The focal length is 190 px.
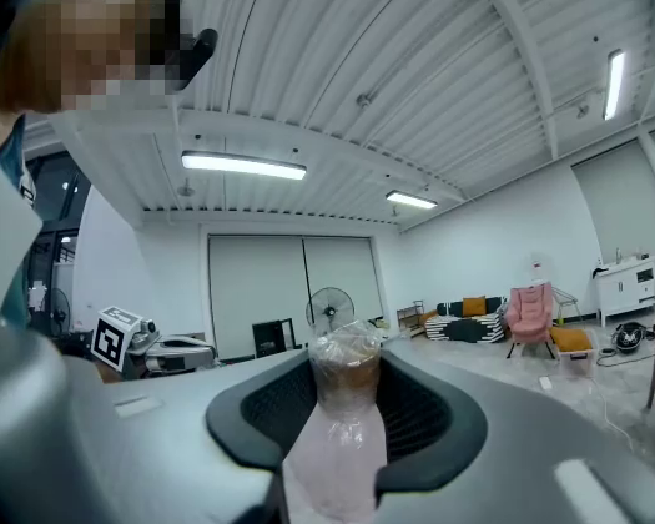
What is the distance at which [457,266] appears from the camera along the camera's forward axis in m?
3.592

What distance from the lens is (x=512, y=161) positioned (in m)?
2.093

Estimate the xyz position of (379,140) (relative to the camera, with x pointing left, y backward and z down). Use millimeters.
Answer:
(-573, -1906, -1413)

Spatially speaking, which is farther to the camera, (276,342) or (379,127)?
(276,342)

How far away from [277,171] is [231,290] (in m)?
2.274

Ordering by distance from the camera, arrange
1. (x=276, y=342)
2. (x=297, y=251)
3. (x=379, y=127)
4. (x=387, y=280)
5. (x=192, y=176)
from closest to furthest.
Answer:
(x=379, y=127)
(x=192, y=176)
(x=276, y=342)
(x=297, y=251)
(x=387, y=280)

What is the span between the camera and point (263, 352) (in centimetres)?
264.2

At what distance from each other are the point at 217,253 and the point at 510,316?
4705 mm

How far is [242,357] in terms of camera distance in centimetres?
297.6

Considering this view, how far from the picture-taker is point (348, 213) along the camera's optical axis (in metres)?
3.905

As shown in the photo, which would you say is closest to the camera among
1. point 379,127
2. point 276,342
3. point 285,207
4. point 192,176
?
point 379,127

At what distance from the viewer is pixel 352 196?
3196mm

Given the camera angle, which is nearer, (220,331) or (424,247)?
(220,331)

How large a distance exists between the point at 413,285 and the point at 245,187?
173.34 inches

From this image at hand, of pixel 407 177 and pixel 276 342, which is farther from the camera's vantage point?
pixel 276 342

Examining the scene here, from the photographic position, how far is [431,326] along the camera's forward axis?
351.9 centimetres

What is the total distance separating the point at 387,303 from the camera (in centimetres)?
420.6

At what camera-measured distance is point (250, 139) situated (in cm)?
171.2

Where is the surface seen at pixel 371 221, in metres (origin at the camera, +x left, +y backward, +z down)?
(-1.066, -4.515, -1.010)

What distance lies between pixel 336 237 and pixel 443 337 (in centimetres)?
317.4

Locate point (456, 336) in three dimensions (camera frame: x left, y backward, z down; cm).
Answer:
(-243.4, -298.0, 144.5)

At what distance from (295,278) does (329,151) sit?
2.490 meters

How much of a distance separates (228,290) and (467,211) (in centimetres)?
495.4
